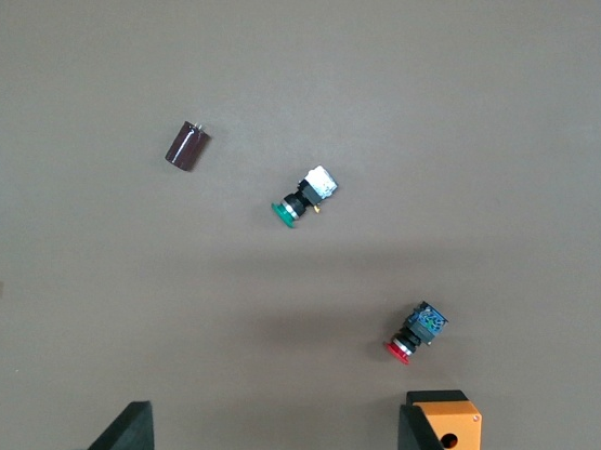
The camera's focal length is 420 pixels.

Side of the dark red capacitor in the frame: left.
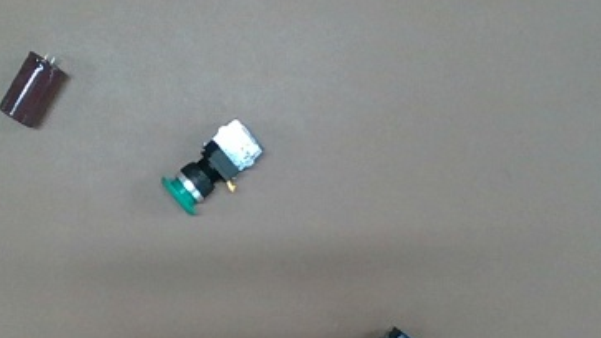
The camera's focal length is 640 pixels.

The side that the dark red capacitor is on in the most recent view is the left.
